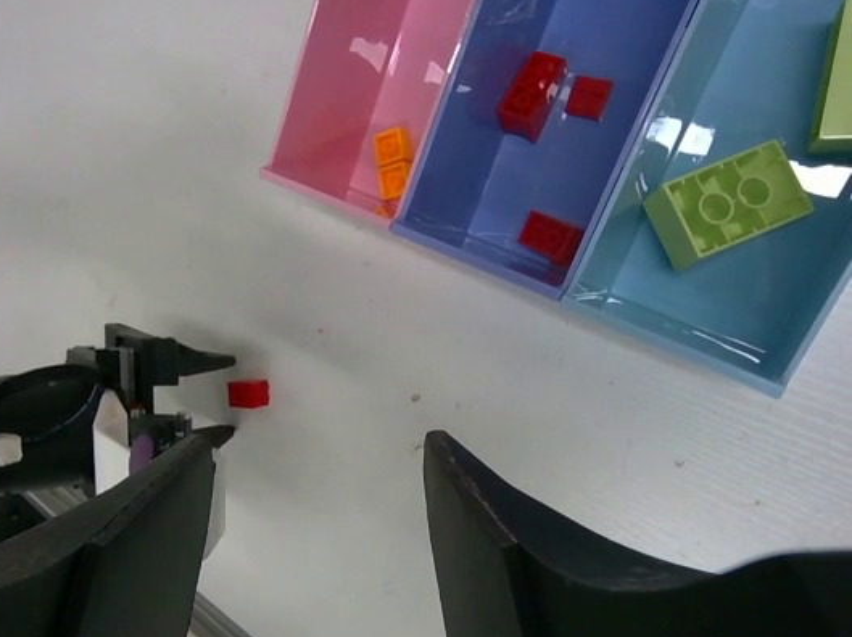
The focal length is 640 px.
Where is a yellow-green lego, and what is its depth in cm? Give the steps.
Pixel: (728, 203)
Edge pixels: (710, 165), (743, 241)
Apparent size = √((743 - 710)² + (241 - 165)²) = 83 px
Actual size ≈ 3.2 cm
Distance from the camera = focal length · actual size / apparent size = 640 · 3.2 / 83 = 24.7 cm
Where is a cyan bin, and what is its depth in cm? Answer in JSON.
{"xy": [690, 304], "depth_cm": 26.8}
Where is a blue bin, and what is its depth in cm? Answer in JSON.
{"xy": [490, 168], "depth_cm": 30.5}
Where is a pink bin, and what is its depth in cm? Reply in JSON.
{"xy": [353, 69], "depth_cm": 30.9}
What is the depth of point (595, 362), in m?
0.293
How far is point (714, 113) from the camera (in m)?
0.254
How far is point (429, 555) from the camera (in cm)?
35.0
